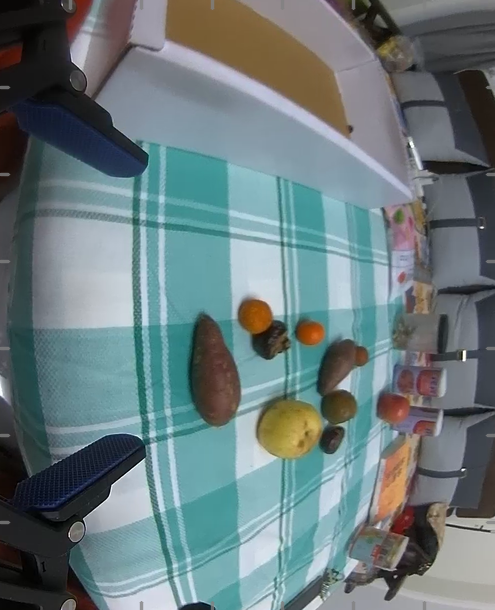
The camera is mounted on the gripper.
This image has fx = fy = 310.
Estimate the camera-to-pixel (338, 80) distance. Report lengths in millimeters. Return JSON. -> {"value_mm": 486}
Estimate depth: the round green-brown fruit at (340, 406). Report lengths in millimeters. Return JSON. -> {"value_mm": 385}
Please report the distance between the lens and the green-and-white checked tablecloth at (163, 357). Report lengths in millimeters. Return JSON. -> {"value_mm": 236}
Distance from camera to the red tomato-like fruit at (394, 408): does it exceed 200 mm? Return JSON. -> {"value": true}
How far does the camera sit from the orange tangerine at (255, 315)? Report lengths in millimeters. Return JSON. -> {"value_mm": 285}
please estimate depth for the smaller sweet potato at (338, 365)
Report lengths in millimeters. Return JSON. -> {"value_mm": 385}
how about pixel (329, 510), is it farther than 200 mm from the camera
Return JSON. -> {"value": true}
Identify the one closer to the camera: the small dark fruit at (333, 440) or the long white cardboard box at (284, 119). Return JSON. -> {"value": "long white cardboard box"}
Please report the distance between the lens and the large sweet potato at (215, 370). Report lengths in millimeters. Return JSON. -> {"value_mm": 237}
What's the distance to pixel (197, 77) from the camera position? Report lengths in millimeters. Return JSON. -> {"value_mm": 145}
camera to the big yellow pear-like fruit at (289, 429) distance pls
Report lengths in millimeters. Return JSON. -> {"value_mm": 289}
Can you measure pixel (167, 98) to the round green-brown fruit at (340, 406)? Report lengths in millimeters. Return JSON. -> {"value_mm": 385}
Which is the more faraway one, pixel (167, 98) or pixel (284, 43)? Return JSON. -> {"value": "pixel (284, 43)"}
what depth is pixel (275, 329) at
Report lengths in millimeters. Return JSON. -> {"value_mm": 292}
